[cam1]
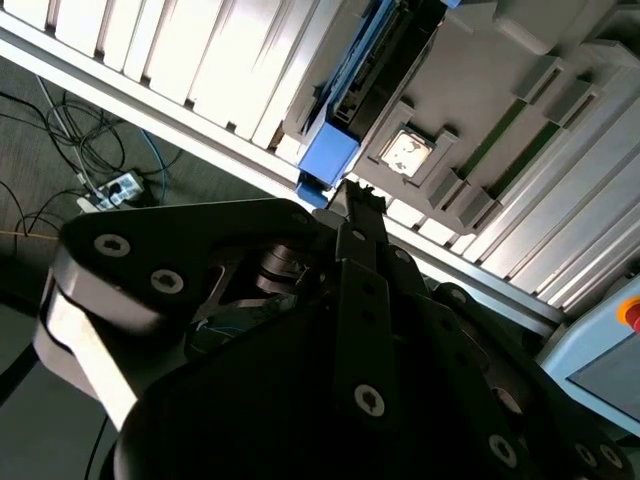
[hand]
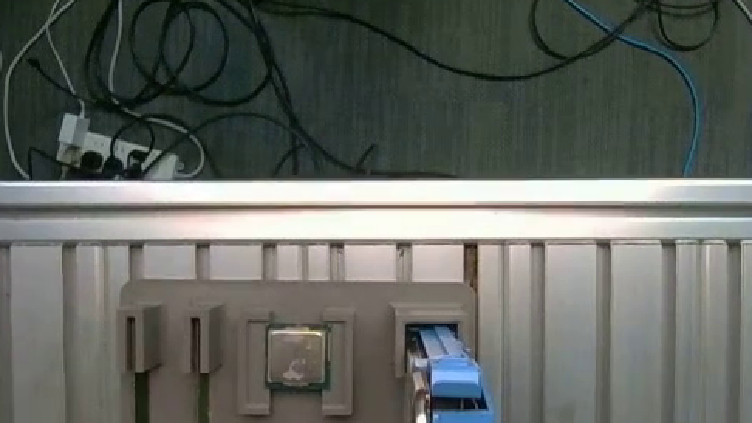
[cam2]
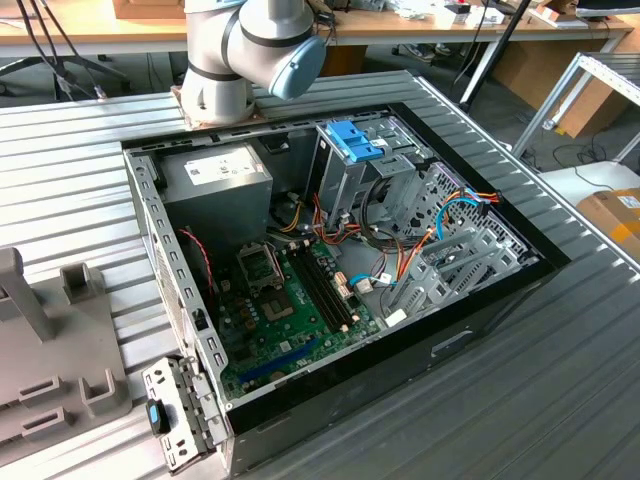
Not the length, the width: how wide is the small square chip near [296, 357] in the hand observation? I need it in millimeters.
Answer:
34 mm
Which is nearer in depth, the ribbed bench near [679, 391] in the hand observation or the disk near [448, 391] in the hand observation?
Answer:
the disk
